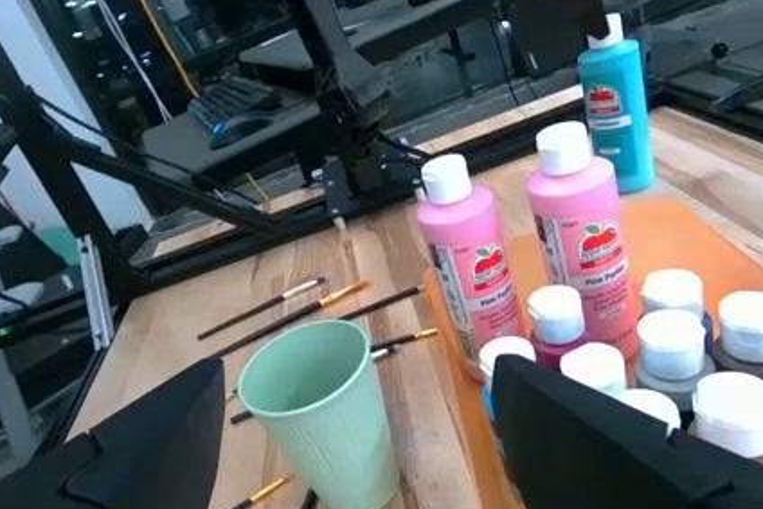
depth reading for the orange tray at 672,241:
0.42m
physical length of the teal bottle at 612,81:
0.15m
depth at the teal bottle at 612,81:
0.52m
